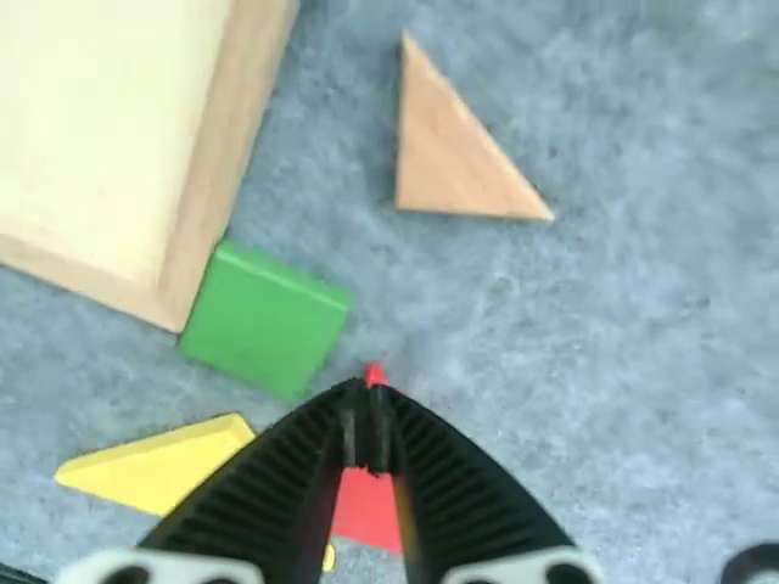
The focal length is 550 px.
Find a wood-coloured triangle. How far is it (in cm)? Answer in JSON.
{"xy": [449, 151], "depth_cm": 11.1}
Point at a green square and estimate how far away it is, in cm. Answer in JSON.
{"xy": [265, 319], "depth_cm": 13.6}
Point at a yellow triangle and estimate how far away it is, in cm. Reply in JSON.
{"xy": [156, 462], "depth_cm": 16.8}
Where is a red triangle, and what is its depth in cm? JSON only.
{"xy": [366, 504], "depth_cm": 17.5}
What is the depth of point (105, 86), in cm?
11.6
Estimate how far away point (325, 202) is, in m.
0.128
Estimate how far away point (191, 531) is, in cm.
7.9
